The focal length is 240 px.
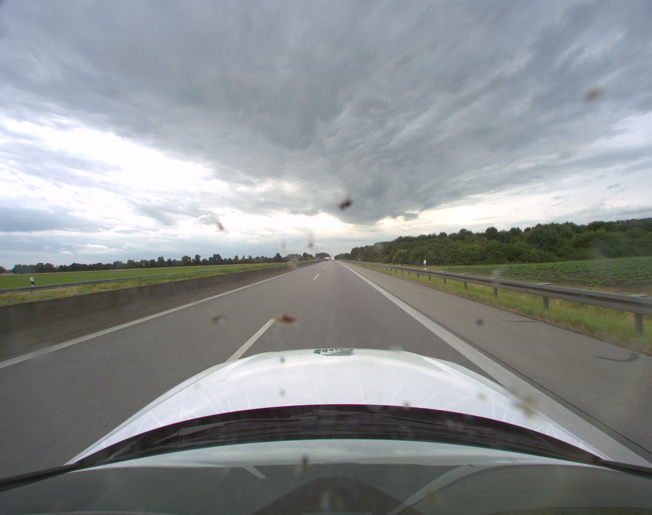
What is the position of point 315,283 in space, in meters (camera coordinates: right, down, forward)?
(-0.92, 1.69, 15.24)

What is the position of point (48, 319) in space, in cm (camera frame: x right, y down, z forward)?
(-562, 124, 486)

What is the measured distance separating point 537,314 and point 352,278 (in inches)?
504

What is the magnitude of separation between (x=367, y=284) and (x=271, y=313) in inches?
321

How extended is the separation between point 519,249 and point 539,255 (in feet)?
16.9

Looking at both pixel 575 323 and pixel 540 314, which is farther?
pixel 540 314

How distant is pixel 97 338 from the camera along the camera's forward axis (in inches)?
200

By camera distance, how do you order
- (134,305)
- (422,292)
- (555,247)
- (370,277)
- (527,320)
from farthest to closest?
(555,247)
(370,277)
(422,292)
(134,305)
(527,320)

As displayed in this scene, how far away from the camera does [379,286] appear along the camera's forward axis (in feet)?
42.5

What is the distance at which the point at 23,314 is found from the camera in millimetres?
4515

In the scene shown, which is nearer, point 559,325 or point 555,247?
point 559,325

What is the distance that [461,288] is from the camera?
36.6 ft

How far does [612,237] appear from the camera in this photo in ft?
228

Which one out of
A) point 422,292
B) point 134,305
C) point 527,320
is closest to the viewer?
point 527,320

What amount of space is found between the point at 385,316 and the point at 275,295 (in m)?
5.67

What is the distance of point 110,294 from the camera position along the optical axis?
6256mm

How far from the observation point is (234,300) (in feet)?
31.2

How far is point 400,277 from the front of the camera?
17780mm

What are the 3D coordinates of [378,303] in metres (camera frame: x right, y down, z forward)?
(1.62, 1.57, 8.22)

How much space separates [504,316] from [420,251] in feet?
232

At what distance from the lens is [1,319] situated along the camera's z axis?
13.8ft

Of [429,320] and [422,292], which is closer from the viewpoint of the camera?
[429,320]

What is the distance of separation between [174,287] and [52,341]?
4.02m
